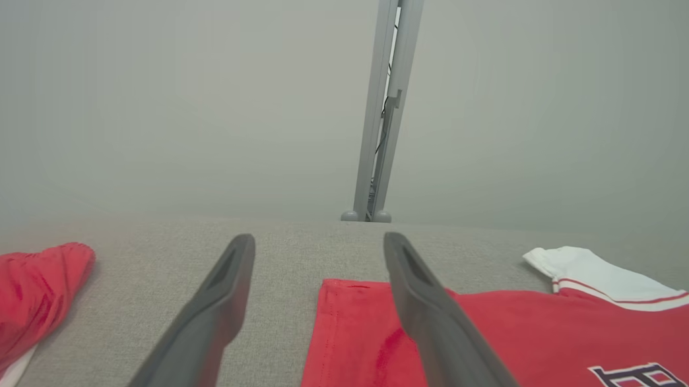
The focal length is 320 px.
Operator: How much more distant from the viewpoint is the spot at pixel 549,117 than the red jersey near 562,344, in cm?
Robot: approximately 42.4 centimetres
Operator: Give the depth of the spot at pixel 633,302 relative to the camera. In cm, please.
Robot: approximately 31.2 centimetres
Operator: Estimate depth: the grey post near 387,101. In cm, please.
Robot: approximately 65.0 centimetres
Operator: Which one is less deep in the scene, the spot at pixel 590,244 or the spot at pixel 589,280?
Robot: the spot at pixel 589,280
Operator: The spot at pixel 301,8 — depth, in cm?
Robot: approximately 56.5 centimetres
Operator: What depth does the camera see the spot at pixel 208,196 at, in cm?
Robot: approximately 69.8 centimetres
